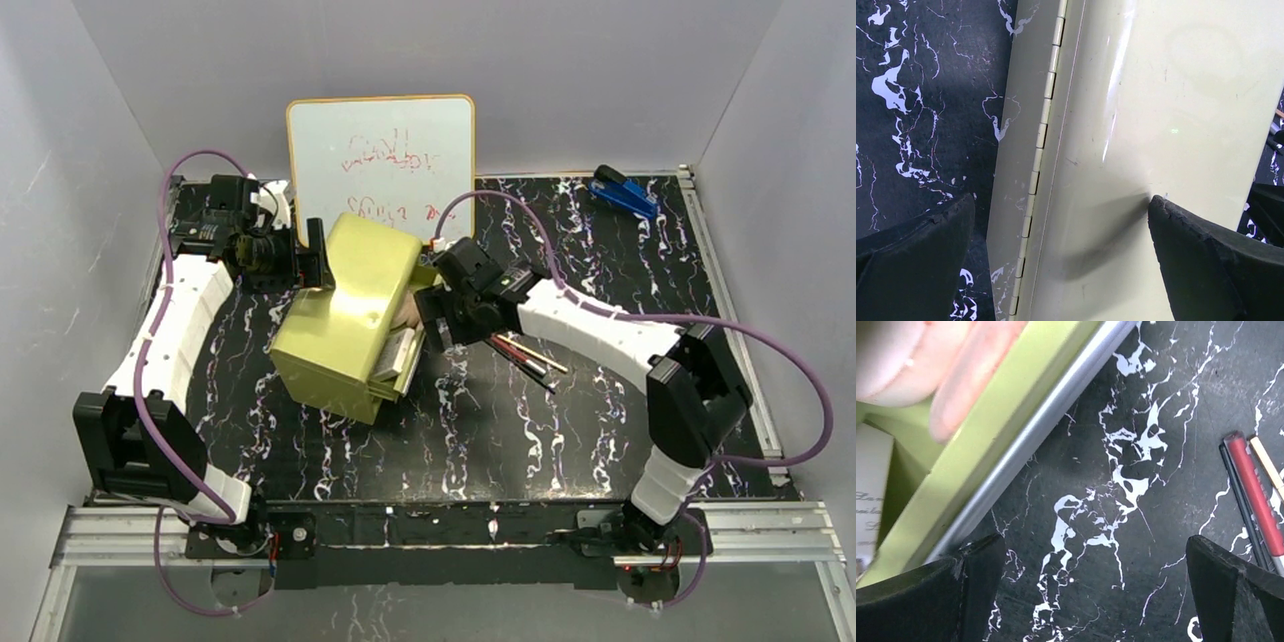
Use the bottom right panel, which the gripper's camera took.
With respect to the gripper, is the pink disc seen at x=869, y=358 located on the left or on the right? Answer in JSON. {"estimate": "left"}
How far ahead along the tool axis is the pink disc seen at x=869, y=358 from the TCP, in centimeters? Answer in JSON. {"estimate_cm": 2.0}
